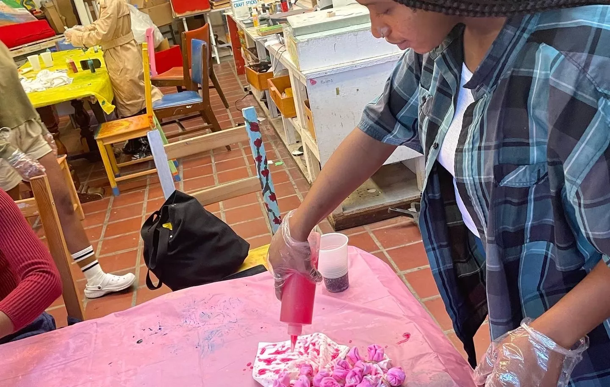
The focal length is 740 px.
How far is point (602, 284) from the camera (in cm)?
110.5
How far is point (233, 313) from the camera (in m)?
1.670
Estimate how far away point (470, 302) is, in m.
1.468
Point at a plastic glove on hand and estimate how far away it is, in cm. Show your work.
Location: (528, 360)
Opposite edges: (476, 367), (581, 355)
Apparent span = sqrt((581 - 476)^2 + (367 - 355)^2) = 106 px
Actual span ≈ 16.6 cm
Distance = focal length * actual span / apparent span = 740 * 16.6 / 106 = 115.9 cm
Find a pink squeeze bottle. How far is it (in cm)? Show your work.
Location: (299, 301)
Opposite edges: (290, 348), (318, 237)
Apparent span = sqrt((318 - 290)^2 + (348 - 237)^2) = 114 px
Actual span ≈ 22.5 cm
Distance = focal length * actual span / apparent span = 740 * 22.5 / 114 = 146.1 cm
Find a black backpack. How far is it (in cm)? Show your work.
Location: (189, 245)
Opposite edges: (140, 231), (242, 260)
Apparent span = sqrt((242 - 140)^2 + (260 - 231)^2) = 106 px
Actual span ≈ 29.7 cm
Distance = focal length * actual span / apparent span = 740 * 29.7 / 106 = 207.3 cm
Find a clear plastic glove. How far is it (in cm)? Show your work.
Location: (292, 256)
Opposite edges: (281, 299), (292, 210)
Apparent span = sqrt((292 - 281)^2 + (299 - 210)^2) = 90 px
Actual span ≈ 17.9 cm
Distance = focal length * actual span / apparent span = 740 * 17.9 / 90 = 147.2 cm
